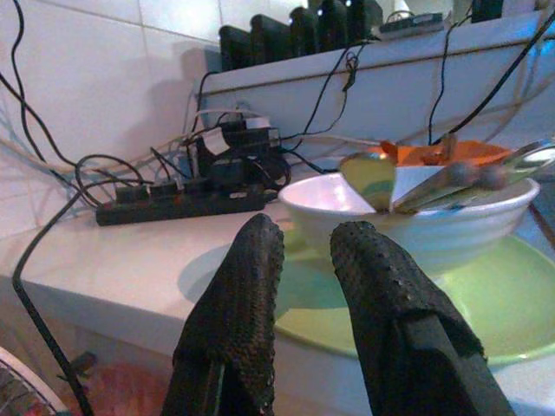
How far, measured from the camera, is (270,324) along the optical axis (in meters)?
0.068

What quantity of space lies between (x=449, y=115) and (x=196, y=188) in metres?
0.432

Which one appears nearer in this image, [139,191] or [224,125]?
[139,191]

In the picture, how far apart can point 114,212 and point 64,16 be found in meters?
0.343

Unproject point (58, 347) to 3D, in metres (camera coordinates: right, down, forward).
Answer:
(-0.196, 0.123, 0.308)

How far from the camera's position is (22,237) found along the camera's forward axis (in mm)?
489

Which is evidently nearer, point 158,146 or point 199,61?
point 158,146

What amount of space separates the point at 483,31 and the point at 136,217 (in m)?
0.589

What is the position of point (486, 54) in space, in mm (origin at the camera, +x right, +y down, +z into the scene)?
(318, -237, 529)

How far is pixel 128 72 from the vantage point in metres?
0.674

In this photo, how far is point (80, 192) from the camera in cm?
50.6

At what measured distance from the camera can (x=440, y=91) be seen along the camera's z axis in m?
0.574

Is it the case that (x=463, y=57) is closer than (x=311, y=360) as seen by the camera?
No

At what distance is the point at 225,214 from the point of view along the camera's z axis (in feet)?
1.693

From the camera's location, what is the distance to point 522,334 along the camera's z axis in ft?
0.563

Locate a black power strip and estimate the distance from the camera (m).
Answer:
[177,205], 0.511 m

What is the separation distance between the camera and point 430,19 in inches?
20.50

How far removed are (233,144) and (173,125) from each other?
18.7cm
